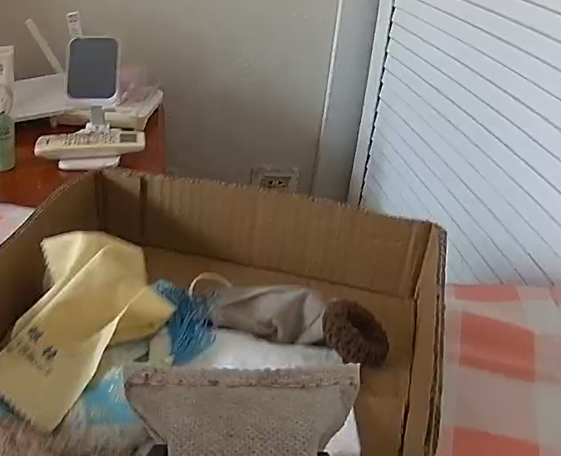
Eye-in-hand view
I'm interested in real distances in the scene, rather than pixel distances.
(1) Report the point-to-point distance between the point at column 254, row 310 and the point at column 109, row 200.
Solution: Approximately 154 millimetres.
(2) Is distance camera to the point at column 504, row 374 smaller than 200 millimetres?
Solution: Nope.
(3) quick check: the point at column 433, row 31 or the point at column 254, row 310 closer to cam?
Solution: The point at column 254, row 310.
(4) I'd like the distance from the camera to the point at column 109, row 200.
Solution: Approximately 451 millimetres.
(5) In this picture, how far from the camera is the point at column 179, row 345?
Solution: Approximately 338 millimetres.
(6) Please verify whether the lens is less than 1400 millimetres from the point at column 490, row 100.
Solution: Yep.
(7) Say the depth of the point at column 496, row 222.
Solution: Approximately 632 millimetres.
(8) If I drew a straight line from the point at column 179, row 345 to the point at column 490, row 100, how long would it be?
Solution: Approximately 466 millimetres.
